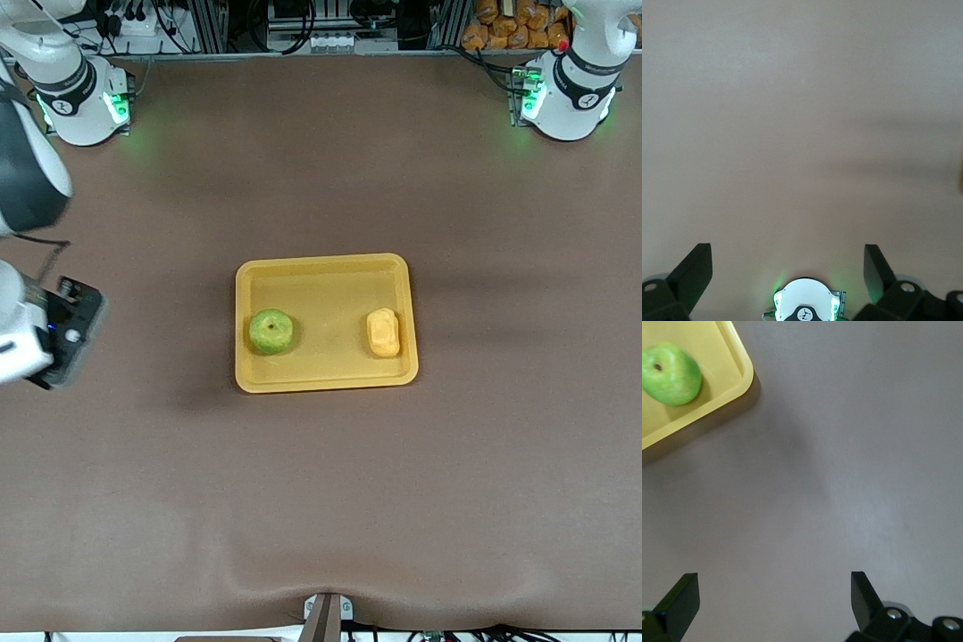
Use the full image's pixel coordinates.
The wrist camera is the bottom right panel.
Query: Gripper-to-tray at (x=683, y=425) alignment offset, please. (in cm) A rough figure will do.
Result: 14 centimeters to the left and 12 centimeters up
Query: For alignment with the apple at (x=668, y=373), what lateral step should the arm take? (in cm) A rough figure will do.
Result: 14 centimeters to the left
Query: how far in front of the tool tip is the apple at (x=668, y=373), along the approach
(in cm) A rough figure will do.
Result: 18 centimeters
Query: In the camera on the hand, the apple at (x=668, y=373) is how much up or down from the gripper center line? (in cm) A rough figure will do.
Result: 18 centimeters up
